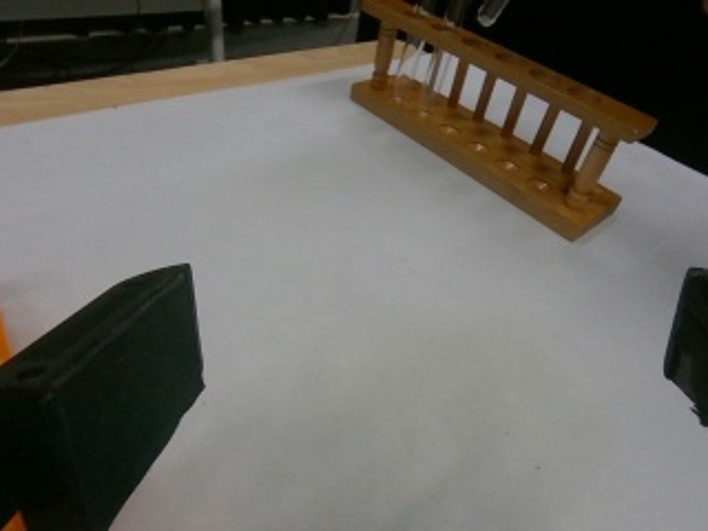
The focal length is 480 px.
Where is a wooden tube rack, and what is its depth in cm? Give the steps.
Position in the image: (547, 184)
Edges: (460, 168), (514, 53)
Size in pixels = √((514 - 460)² + (168 - 53)²) = 127 px
Physical size ≈ 8.9 cm
Depth = focal length × physical size / size in pixels = 480 × 8.9 / 127 = 33.6 cm
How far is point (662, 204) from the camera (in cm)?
39.8
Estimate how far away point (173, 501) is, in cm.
17.3
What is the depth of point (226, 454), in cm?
18.8
